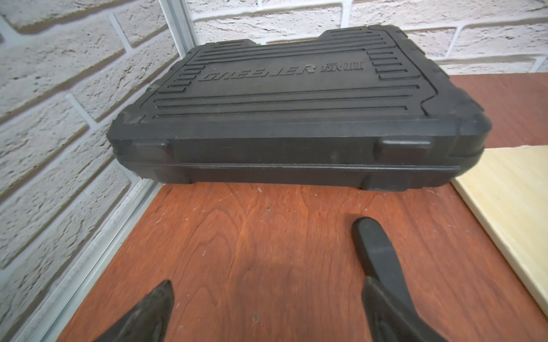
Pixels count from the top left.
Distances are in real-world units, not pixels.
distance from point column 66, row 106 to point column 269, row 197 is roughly 24.6 centimeters
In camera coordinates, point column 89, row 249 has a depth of 24.1 centimeters.
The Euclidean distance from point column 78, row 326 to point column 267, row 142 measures 21.7 centimeters.
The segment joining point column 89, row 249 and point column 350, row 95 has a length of 34.9 centimeters.
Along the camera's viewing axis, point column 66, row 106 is 21.4 centimeters out.
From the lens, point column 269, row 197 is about 21.7 centimeters away.
